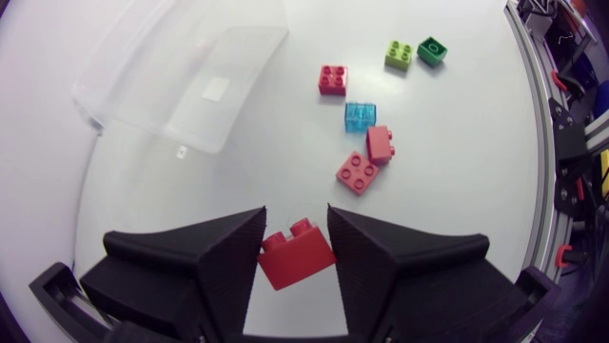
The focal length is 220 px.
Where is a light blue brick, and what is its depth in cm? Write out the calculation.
Pixel: (359, 116)
Edges: (344, 118), (376, 118)
Apparent size = 376 - 344 = 32 px
True size ~ 3.2 cm
Distance = focal length * true size / apparent size = 220 * 3.2 / 32 = 22.0 cm
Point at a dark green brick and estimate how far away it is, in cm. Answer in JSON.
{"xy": [430, 50], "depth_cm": 21.6}
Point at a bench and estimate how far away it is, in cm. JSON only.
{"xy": [477, 210], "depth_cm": 17.0}
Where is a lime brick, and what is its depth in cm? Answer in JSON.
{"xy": [398, 54], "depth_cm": 22.5}
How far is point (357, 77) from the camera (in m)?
0.250
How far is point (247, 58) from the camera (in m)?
0.304
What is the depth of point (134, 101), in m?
0.370
